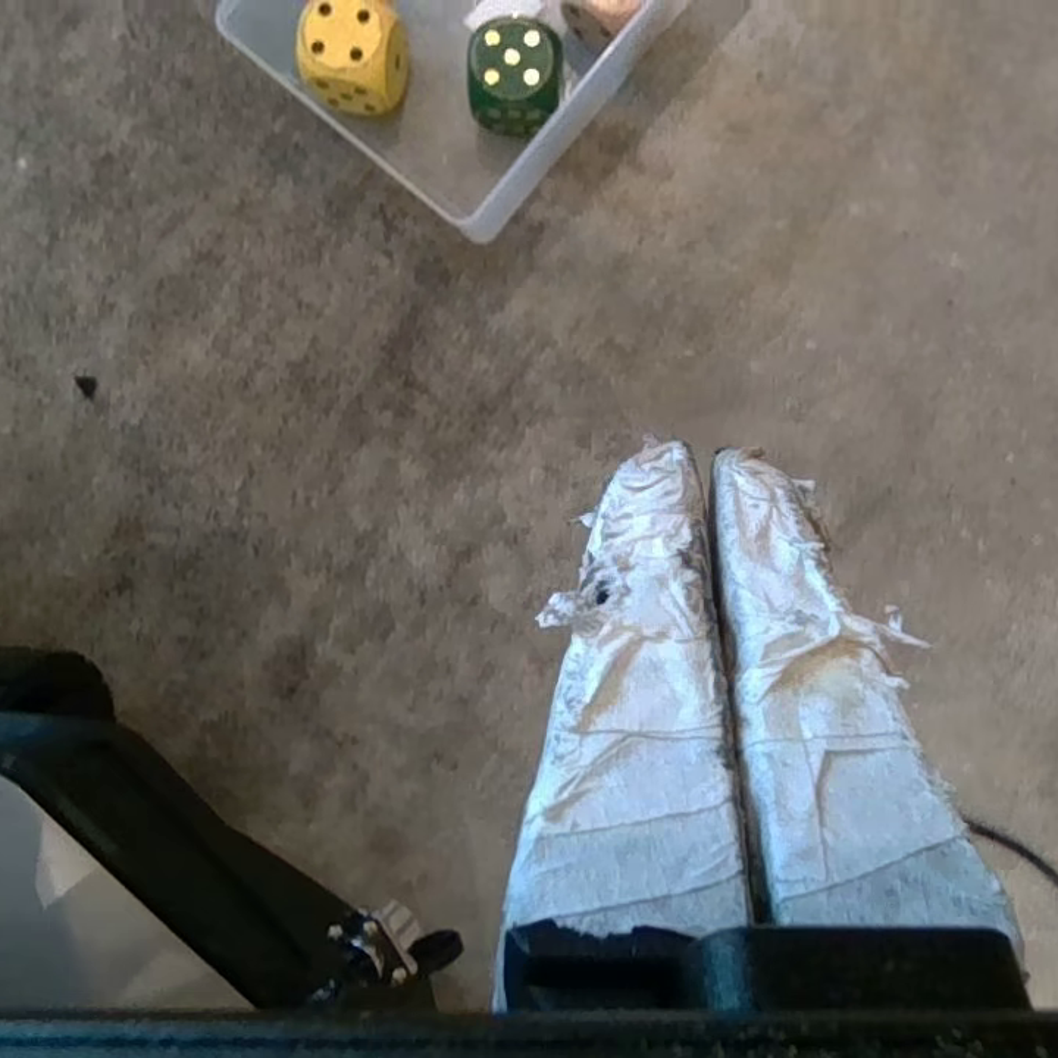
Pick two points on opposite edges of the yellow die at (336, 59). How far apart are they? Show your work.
Real size ≈ 6.2 cm
Endpoints: (297, 59), (409, 59)
Size in the image = 409 − 297 = 112 px
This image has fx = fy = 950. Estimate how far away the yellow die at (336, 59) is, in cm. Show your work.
Depth = focal length × real size ÷ size in the image = 950 × 6.2 ÷ 112 = 52.6 cm
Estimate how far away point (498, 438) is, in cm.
57.9
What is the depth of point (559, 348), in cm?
58.0
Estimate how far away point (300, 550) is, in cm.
57.7
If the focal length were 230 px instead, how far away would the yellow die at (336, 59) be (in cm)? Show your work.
Depth = focal length × real size ÷ size in the image = 230 × 6.2 ÷ 112 = 12.7 cm
